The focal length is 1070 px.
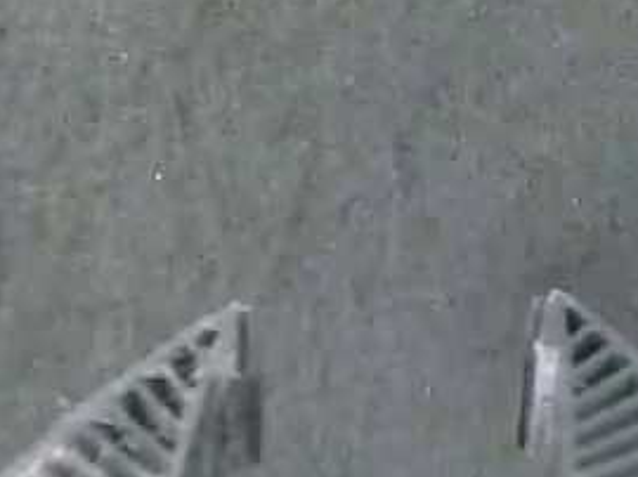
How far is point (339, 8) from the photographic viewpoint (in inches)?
7.64

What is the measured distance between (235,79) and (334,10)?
0.072 feet

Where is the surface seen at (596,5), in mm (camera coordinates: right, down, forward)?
(49, -41, 185)

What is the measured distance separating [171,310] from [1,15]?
6.8 centimetres

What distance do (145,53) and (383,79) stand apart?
0.04m

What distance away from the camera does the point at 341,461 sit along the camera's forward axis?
175 mm

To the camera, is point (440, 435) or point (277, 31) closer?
point (440, 435)

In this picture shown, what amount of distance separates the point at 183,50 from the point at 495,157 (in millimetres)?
61

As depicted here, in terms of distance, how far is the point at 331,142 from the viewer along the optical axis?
0.617 ft

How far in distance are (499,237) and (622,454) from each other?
0.07m

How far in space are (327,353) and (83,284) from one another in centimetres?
4.5

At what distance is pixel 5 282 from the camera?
0.19 meters

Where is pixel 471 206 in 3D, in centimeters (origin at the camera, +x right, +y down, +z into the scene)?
(2.6, -0.5, 18.1)

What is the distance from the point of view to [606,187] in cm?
17.8

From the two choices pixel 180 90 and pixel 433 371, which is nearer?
pixel 433 371

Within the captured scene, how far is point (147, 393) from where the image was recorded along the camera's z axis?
0.367 feet

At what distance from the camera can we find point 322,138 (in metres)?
0.19

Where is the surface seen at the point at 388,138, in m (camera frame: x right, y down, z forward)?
(0.012, -0.018, 0.186)

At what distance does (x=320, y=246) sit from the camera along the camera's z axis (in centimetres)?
18.4

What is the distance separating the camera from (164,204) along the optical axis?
0.627ft
